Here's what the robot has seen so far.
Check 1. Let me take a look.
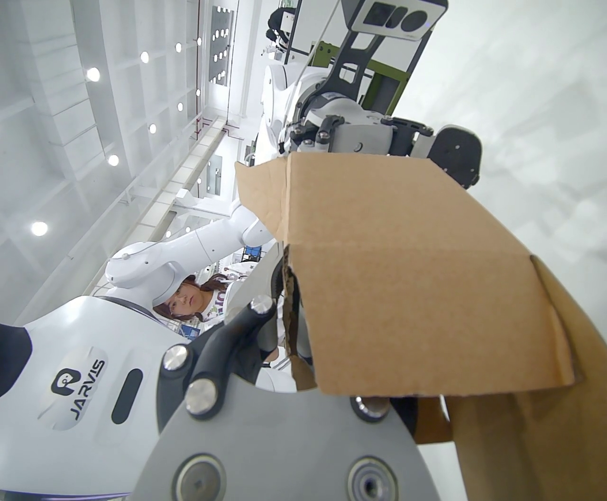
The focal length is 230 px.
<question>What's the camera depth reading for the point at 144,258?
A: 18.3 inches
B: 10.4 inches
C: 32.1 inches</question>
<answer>A</answer>
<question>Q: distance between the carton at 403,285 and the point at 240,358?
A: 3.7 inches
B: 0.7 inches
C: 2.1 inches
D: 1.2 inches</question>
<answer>C</answer>
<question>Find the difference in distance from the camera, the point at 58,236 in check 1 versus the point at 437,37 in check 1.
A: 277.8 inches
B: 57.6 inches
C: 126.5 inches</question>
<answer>C</answer>
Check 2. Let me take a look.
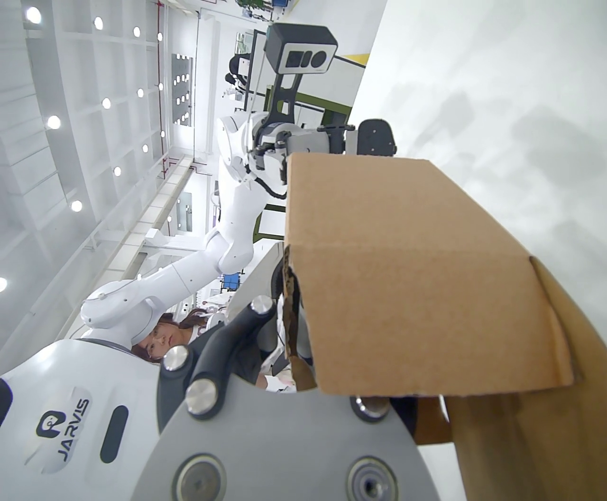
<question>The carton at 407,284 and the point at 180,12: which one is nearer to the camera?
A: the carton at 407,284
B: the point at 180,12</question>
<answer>A</answer>
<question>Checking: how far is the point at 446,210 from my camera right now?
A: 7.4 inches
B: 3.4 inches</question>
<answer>B</answer>
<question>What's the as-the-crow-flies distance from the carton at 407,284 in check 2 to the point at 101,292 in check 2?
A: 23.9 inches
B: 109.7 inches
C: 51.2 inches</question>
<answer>A</answer>
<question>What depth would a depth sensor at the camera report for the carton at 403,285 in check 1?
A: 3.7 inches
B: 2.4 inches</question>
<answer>B</answer>
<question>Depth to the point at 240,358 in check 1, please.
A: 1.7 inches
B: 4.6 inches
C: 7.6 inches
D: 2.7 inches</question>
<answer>D</answer>
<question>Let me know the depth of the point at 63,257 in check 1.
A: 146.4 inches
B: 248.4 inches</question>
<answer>A</answer>
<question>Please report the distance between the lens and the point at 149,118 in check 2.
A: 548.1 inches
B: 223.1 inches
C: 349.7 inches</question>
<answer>B</answer>
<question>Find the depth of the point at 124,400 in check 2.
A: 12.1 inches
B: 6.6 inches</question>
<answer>A</answer>
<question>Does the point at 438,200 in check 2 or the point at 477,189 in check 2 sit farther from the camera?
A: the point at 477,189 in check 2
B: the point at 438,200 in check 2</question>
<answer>A</answer>
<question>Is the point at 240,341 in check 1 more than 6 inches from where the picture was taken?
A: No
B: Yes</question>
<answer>A</answer>
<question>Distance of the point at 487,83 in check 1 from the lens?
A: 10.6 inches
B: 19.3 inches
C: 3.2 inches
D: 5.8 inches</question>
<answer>A</answer>
